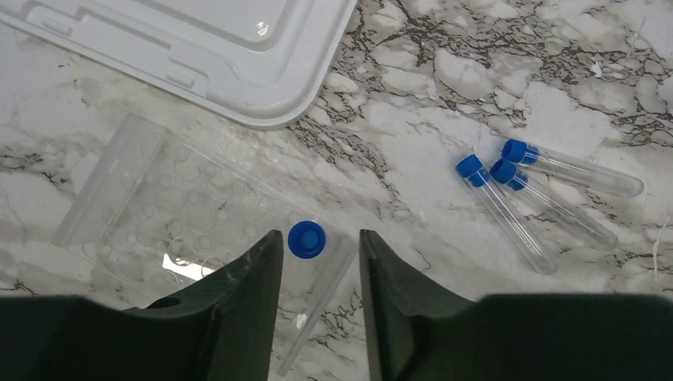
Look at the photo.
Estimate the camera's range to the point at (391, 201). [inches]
8.0 in.

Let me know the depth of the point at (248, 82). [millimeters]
189 mm.

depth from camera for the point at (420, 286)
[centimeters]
8.5 cm.

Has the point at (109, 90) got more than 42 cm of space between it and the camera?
No.

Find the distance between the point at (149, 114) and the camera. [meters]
0.202 m.

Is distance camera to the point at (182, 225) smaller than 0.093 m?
No.

